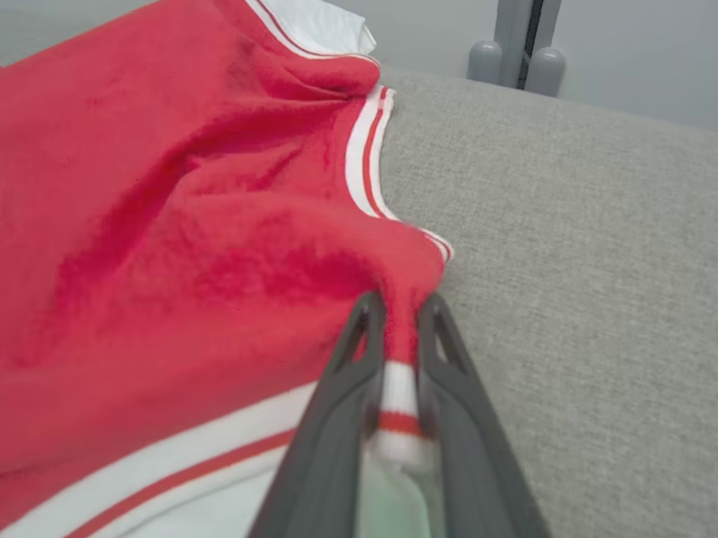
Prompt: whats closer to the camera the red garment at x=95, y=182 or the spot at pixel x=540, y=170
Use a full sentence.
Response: The nearer to the camera, of the red garment at x=95, y=182 and the spot at pixel x=540, y=170, is the red garment at x=95, y=182.

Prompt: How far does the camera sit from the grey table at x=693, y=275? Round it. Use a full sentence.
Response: The z-distance from the camera to the grey table at x=693, y=275 is 16 centimeters.

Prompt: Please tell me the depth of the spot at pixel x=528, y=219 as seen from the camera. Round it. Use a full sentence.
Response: Relative to the camera, the spot at pixel x=528, y=219 sits at a depth of 18 centimeters.

